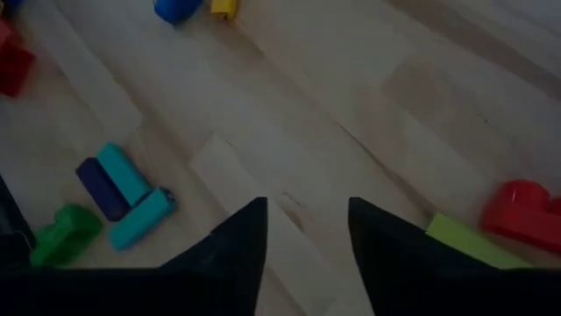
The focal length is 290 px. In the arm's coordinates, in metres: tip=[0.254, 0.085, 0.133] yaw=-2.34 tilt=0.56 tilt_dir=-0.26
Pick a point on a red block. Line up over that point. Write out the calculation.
Red block: at (521, 214)
Where the gripper would land: (343, 200)
Offset right in the picture ≈ 0.118 m
Offset up in the picture ≈ -0.010 m
Picture right, in the arm's axes = (cos(yaw), sin(yaw)) = (cos(-2.34), sin(-2.34)) = (-0.696, -0.718)
Picture up, in the arm's axes = (-sin(yaw), cos(yaw)) = (0.718, -0.696)
Move = offset right × picture right + offset up × picture up = 0.118 × (-0.696, -0.718) + (-0.010) × (0.718, -0.696) = (-0.089, -0.078) m
Target = tip + move = (0.254, 0.085) + (-0.089, -0.078) = (0.165, 0.007) m
Distance to move = √((-0.089)² + (-0.078)²) = 0.118 m
Lined up before moving (within 0.02 m)? 0.118 ≥ 0.02, so no
